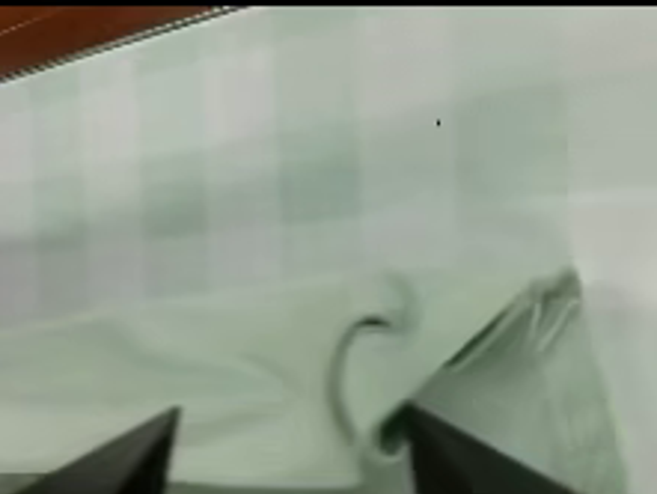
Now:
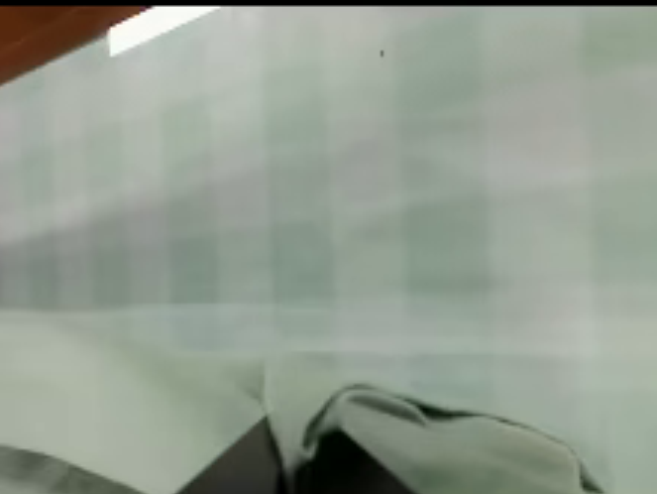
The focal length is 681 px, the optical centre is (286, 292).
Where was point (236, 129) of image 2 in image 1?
[249, 212]
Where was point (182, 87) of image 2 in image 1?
[176, 156]
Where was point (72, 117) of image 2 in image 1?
[26, 176]
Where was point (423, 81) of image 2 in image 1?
[500, 182]
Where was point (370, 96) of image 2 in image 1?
[429, 192]
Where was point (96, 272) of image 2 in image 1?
[59, 362]
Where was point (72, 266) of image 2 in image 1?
[26, 352]
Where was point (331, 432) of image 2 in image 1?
on the gripper
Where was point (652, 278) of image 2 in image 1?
out of view
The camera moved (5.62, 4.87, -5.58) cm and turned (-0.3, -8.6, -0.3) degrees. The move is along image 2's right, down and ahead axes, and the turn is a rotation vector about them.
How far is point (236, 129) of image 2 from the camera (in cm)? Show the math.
In image 1: (249, 212)
Lens distortion: small
Corrected for the turn = (249, 212) rotated by (0.3, 8.6, 0.3) degrees = (352, 208)
Shift in x = 352 − 236 = 116 px
Pixels from centre = 352 − 286 = 66 px
Depth = (focal length × move right − pixels from centre × move ahead) / shift = (681 × 5.62 − 66 × (-5.58)) / 116 = (3827.22 − (-368.28)) / 116 = 4195.5 / 116 = 36.2 cm
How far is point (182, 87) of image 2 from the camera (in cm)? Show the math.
In image 1: (176, 156)
Lens distortion: small
Corrected for the turn = (176, 156) rotated by (0.3, 8.6, 0.3) degrees = (280, 154)
Shift in x = 280 − 182 = 98 px
Pixels from centre = 280 − 286 = -6 px
Depth = (focal length × move right − pixels from centre × move ahead) / shift = (681 × 5.62 − (-6) × (-5.58)) / 98 = (3827.22 − 33.48) / 98 = 3793.74 / 98 = 38.7 cm
